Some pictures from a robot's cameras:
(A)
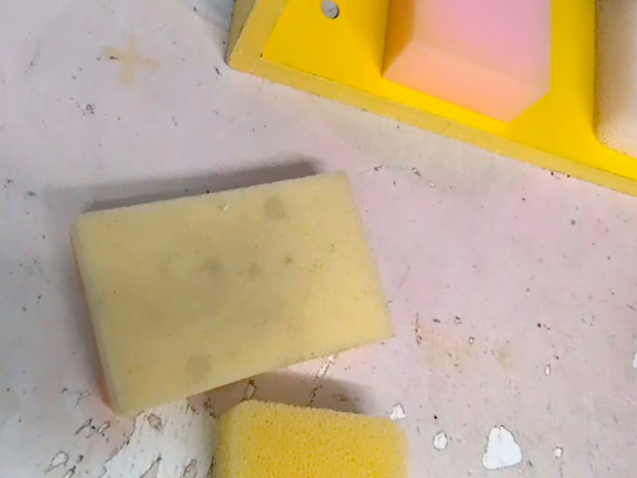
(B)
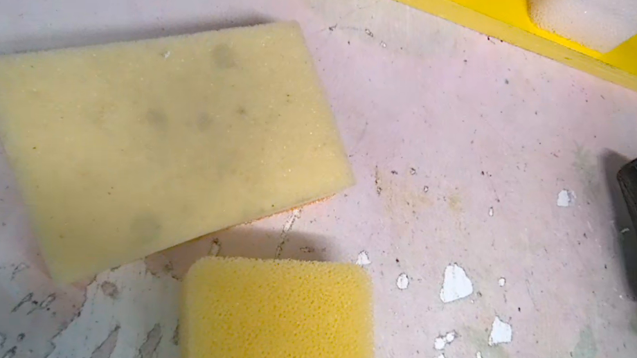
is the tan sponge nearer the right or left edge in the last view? left
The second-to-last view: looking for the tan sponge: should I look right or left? left
